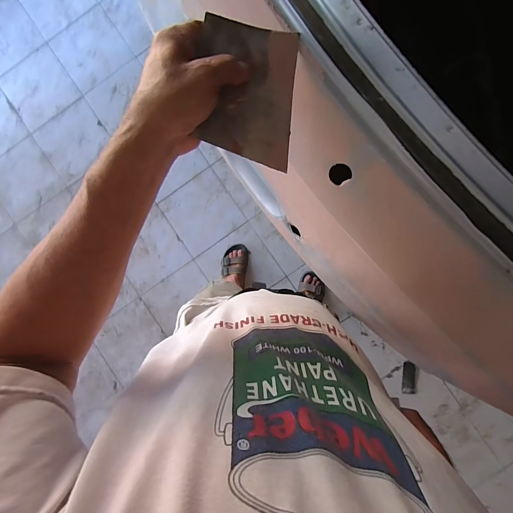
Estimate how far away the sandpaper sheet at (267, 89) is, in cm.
31.2
